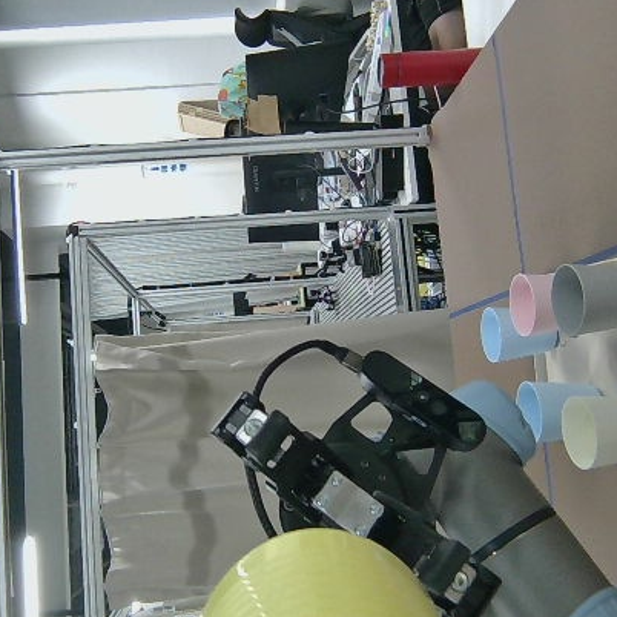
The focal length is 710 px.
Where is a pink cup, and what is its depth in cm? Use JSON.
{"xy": [531, 313], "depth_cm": 83.7}
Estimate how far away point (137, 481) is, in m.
1.980
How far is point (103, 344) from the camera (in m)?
2.005
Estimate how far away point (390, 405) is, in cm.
49.9
